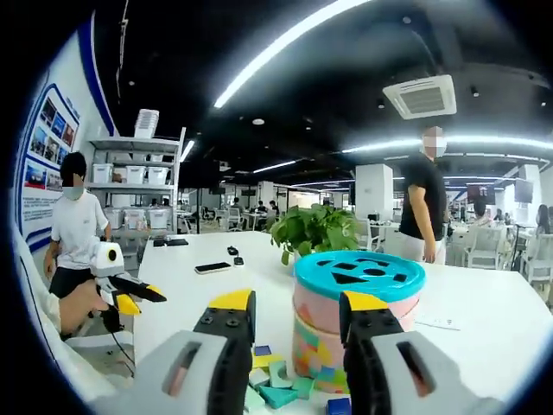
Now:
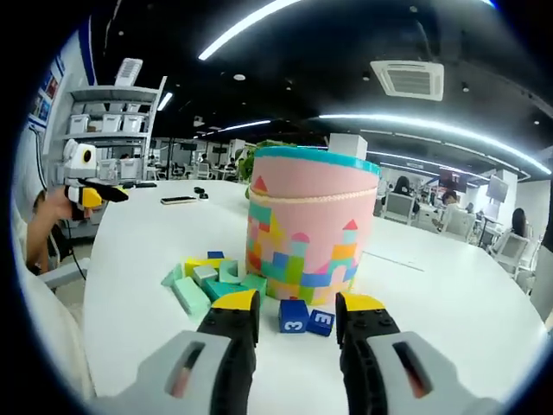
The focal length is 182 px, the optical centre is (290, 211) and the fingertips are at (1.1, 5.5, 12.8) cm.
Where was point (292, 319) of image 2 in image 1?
[337, 411]
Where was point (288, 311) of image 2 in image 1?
[335, 407]
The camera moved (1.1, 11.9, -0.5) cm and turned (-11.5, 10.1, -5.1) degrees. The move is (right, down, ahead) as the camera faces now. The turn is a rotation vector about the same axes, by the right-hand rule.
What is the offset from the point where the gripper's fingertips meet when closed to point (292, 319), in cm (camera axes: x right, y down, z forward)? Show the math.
Match in image 1: (337, 411)
Lens distortion: too large to triangulate
Depth by eye ≈ 16.8 cm
Right of the camera ≈ 0.2 cm
Down from the camera ≈ 11.5 cm
Offset = (right, down, depth) - fingertips = (0.2, 11.5, 16.8) - (1.1, 5.5, 12.8) = (-0.9, 6.0, 4.0) cm
Between the fingers? no
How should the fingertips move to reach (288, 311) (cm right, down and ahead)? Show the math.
Match in image 1: (335, 407)
Lens distortion: too large to triangulate
Depth by eye ≈ 17.7 cm
Right of the camera ≈ -0.2 cm
Down from the camera ≈ 11.0 cm
Offset = (right, down, depth) - fingertips = (-0.2, 11.0, 17.7) - (1.1, 5.5, 12.8) = (-1.3, 5.5, 4.9) cm
Between the fingers? no
